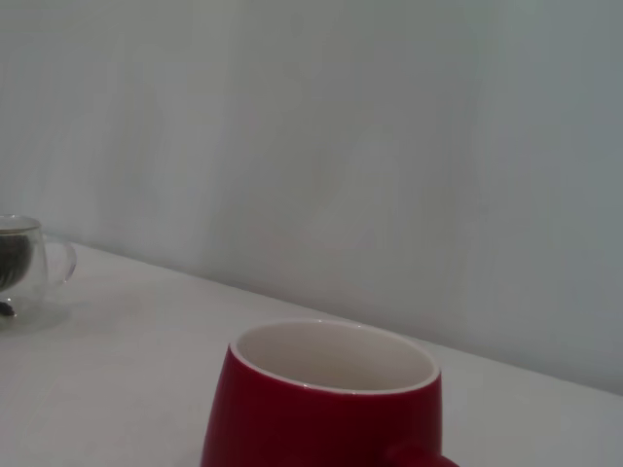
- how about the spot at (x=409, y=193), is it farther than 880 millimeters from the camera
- No.
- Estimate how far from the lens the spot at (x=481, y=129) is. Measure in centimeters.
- About 51.3 centimeters.
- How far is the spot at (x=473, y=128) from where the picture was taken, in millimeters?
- About 516 millimeters.
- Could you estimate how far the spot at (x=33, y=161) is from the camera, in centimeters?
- About 77.9 centimeters.
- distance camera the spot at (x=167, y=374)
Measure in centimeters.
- About 41.2 centimeters.
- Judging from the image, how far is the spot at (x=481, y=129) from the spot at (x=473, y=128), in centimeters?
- About 0.7 centimeters.
